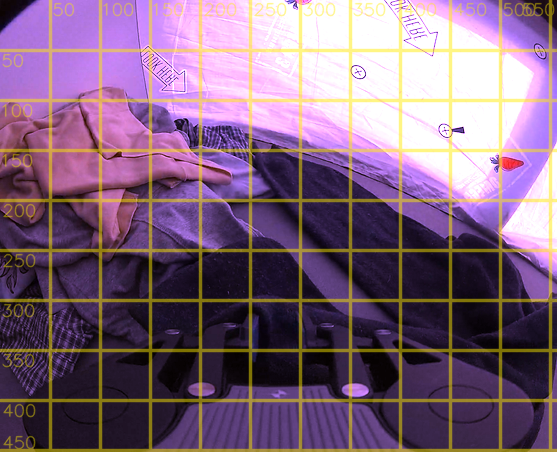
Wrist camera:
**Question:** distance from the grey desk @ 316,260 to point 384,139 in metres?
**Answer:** Looks like 0.306 m.

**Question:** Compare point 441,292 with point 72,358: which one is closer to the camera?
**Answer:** Point 72,358 is closer.

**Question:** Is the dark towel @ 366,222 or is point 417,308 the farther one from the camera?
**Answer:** The dark towel @ 366,222 sits farther back.

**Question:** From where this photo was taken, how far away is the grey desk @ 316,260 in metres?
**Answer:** Maybe 0.320 m.

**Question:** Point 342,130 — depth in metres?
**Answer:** Somewhere near 0.471 m.

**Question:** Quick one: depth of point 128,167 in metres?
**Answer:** The camera is 0.253 m from point 128,167.

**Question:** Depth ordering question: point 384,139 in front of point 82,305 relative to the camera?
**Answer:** No

